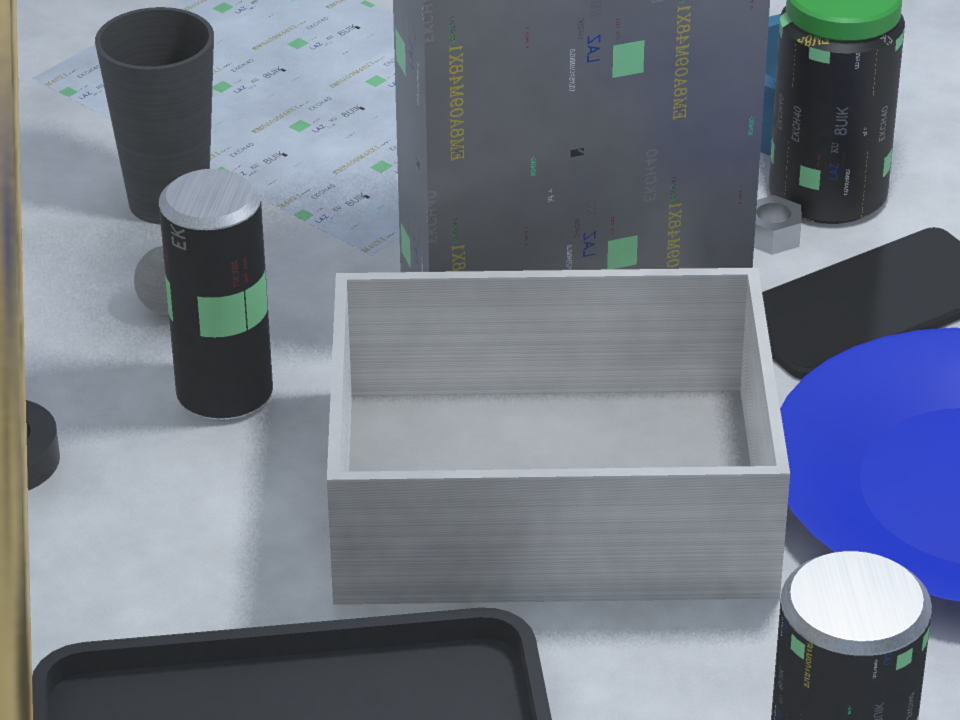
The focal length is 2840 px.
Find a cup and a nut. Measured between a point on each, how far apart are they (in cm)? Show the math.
Cup: at (157, 98), depth ≈ 162.2 cm
Nut: at (777, 225), depth ≈ 165.2 cm
Offset across the image ≈ 36.4 cm
Depth offset = 165.2 - 162.2 = 3.0 cm
Distance = √(offset across the image² + depth offset²) = √(36.4² + 3.0²) = 36.5 cm
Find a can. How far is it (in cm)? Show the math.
Location: (217, 293)
Edges: (206, 169), (229, 419)
Size in the image = √((229 - 206)² + (419 - 169)²) = 251 px
True size ≈ 13.9 cm
Distance from the camera = focal length · true size / size in the image = 2840 · 13.9 / 251 = 157.3 cm
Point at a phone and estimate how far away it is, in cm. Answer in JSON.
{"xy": [864, 300], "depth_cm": 160.9}
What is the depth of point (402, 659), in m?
1.387
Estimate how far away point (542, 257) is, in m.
1.562
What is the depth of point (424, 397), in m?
1.550
